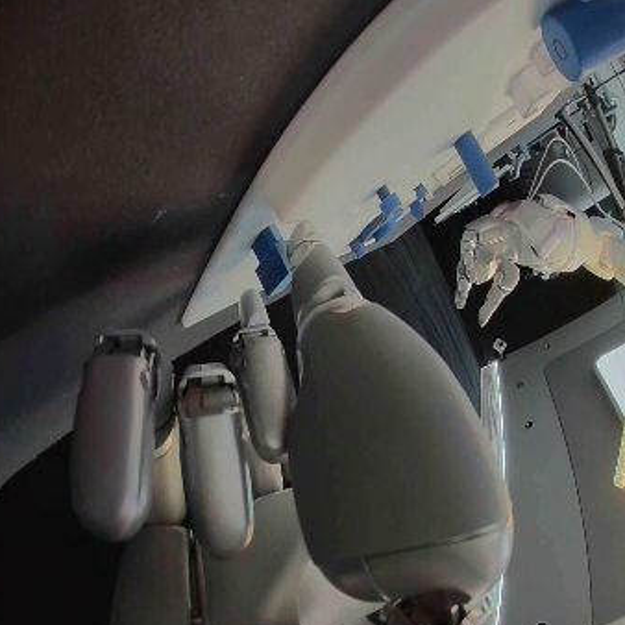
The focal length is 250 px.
**Question:** depth of the spot at pixel 446,165
In inches, please.
**Answer:** The camera is 8.3 inches from the spot at pixel 446,165.

**Question:** In this image, is the spot at pixel 348,82 over 2 inches away from the camera?
**Answer:** yep

**Question:** In terms of depth, which comes first from the camera: the spot at pixel 217,156 or the spot at pixel 230,219?
**Answer:** The closer one is the spot at pixel 217,156.

**Question:** In this picture, how far from the camera is the spot at pixel 178,185? In inches, please.
**Answer:** It's 3.1 inches away.

**Question:** Order the spot at pixel 405,135 and the spot at pixel 511,481 by distance to the camera: which is closest?
**Answer:** Looks like the spot at pixel 405,135.

**Question:** Estimate the real-world distance between the spot at pixel 178,185 and the spot at pixel 446,165. In inches, please.
**Answer:** The distance is about 9.3 inches.

